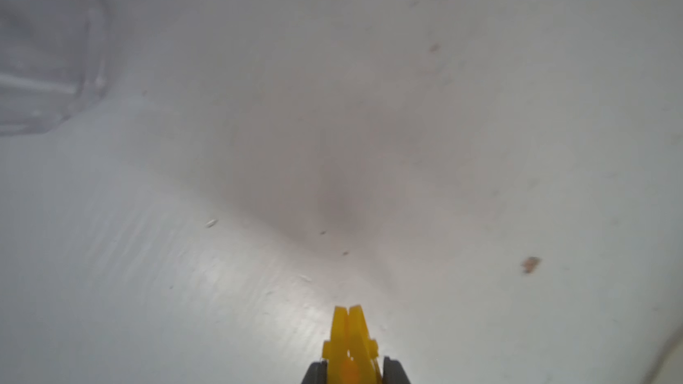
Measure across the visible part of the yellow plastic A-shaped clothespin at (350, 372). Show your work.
Real size: about 1.6 cm
Edge pixels: (327, 373), (380, 372)
Size in the image = sqrt((380 - 327)^2 + (373 - 372)^2) = 53 px
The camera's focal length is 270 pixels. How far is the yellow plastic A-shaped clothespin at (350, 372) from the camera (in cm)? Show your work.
Depth = focal length * real size / size in the image = 270 * 1.6 / 53 = 8.2 cm
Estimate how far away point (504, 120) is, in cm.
13.0
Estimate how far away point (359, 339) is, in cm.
8.7
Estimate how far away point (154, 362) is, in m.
0.133
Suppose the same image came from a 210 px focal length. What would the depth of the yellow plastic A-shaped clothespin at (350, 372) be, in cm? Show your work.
Depth = focal length * real size / size in the image = 210 * 1.6 / 53 = 6.3 cm
